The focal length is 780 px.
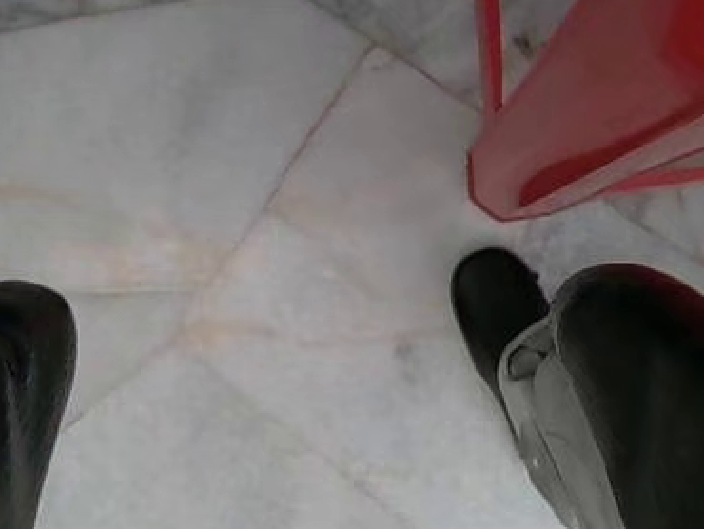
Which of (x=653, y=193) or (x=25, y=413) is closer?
(x=25, y=413)

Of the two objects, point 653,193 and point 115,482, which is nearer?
point 653,193

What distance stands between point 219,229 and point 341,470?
234 millimetres

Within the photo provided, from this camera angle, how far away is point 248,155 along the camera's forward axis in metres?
0.66

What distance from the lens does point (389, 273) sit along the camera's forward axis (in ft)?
2.15

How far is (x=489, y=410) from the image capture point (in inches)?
25.73

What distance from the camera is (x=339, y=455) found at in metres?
0.67

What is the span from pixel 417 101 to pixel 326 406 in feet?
0.88

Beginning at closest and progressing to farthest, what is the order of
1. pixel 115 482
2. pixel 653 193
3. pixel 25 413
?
pixel 25 413, pixel 653 193, pixel 115 482

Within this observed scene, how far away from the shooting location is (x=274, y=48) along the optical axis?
0.65 m

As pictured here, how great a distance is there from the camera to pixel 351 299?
25.91 inches

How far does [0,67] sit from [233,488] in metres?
0.43

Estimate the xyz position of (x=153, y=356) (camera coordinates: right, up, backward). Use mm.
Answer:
(-178, -82, -677)

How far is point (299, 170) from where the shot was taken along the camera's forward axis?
2.146 feet

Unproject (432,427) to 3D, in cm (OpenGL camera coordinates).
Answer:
(6.7, -13.7, -65.9)

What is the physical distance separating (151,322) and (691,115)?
0.52m

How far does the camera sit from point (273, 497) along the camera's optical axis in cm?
67.5

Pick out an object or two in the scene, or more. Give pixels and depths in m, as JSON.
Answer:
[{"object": "red stool", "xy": [682, 21], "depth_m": 0.221}]
